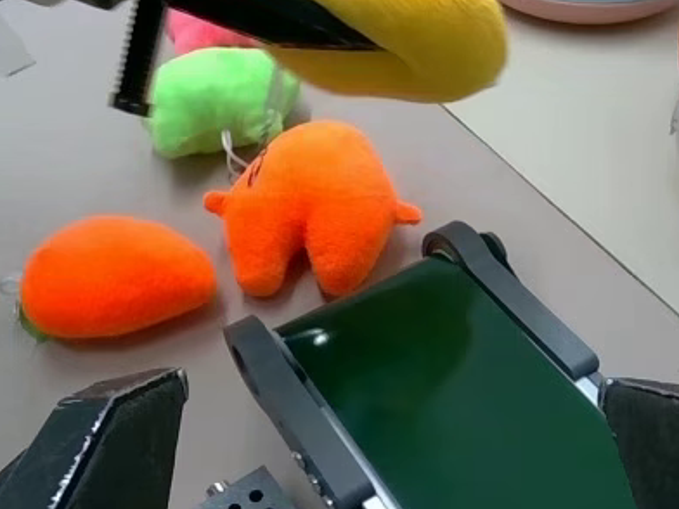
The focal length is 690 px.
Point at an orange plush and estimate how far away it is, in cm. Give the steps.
Location: (317, 194)
Edges: (234, 271), (382, 166)
Span in the image = sqrt((382 - 234)^2 + (271 - 166)^2) = 181 px
Actual span: about 9.6 cm
Depth = focal length * actual span / span in the image = 690 * 9.6 / 181 = 36.6 cm
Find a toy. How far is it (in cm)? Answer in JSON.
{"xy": [210, 90], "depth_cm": 39.9}
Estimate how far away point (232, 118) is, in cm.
39.8
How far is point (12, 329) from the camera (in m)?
0.35
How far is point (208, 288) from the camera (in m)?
0.34
